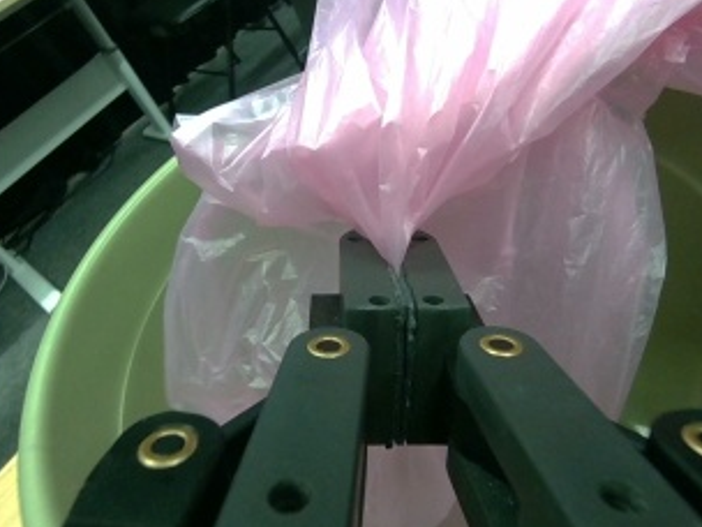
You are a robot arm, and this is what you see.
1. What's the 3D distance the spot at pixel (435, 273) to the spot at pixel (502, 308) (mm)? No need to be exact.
44 millimetres.
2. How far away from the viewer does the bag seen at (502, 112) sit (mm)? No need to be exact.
109 millimetres.
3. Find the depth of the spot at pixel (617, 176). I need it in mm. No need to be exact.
120 millimetres.
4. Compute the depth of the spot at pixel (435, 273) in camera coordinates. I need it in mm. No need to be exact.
93 millimetres.
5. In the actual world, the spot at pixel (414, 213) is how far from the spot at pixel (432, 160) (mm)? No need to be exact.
12 millimetres.
